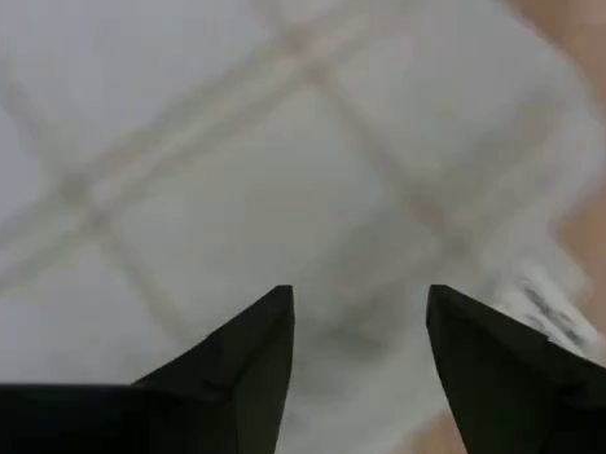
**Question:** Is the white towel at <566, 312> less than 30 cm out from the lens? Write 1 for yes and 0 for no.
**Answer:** 1

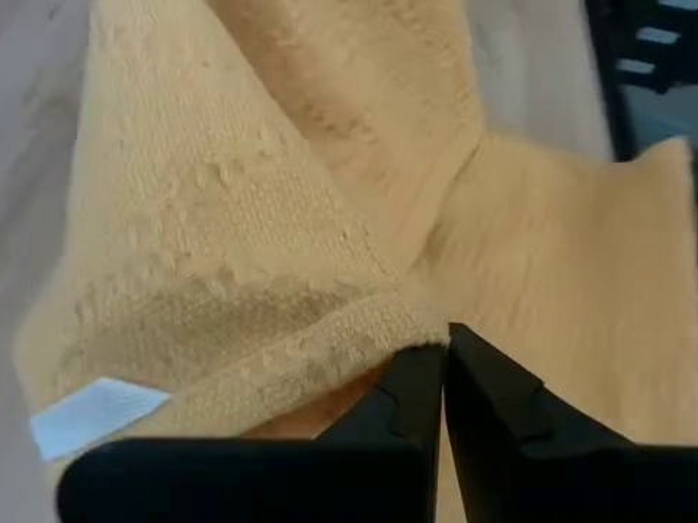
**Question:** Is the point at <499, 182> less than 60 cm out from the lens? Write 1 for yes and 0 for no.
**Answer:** 1

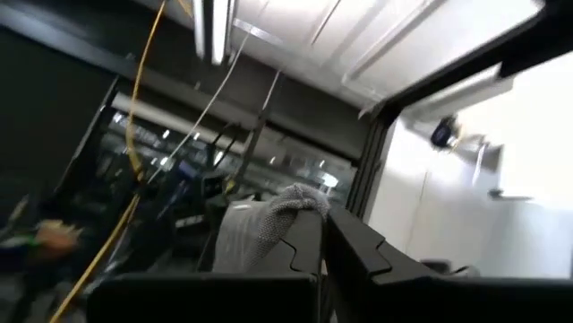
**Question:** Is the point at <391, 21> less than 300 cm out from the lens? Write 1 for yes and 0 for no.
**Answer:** 1

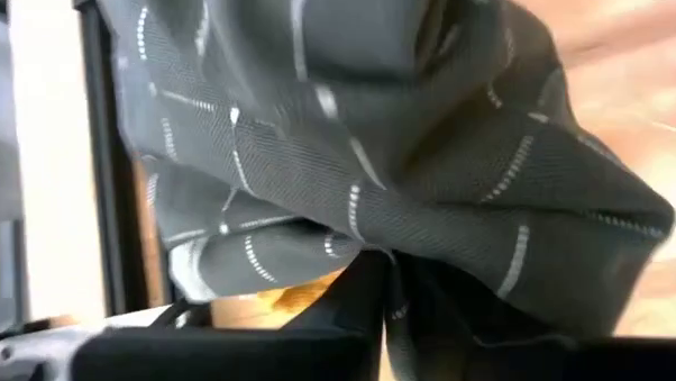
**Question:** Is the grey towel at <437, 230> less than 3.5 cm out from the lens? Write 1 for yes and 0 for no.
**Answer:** 0

